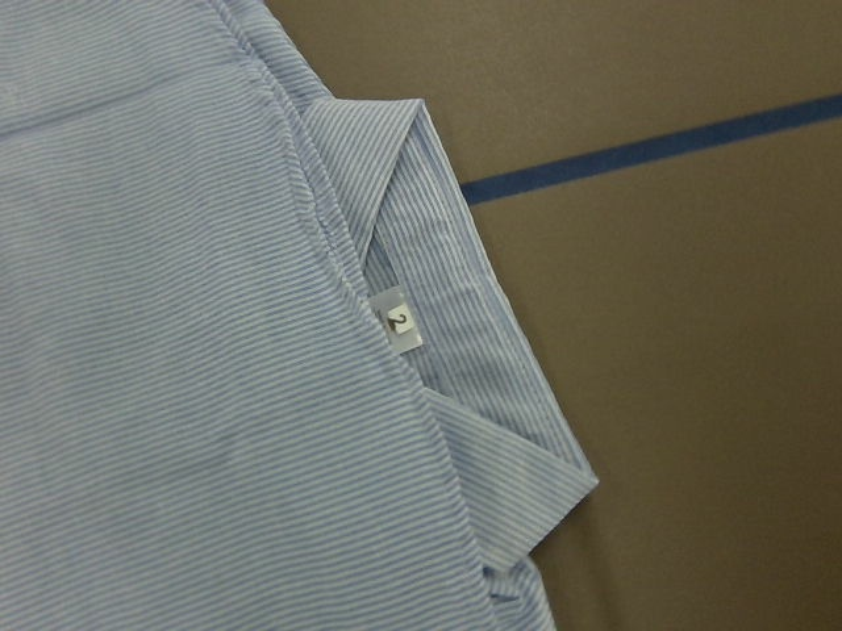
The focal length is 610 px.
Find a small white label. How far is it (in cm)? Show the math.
Pixel: (390, 305)
Endpoints: (384, 292), (412, 348)
Size in the image = √((412 − 384)² + (348 − 292)²) = 63 px
Physical size ≈ 2.3 cm
Depth = focal length × physical size / size in the image = 610 × 2.3 / 63 = 22.3 cm
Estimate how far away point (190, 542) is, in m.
0.218
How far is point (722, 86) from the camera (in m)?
0.251
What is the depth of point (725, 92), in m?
0.250
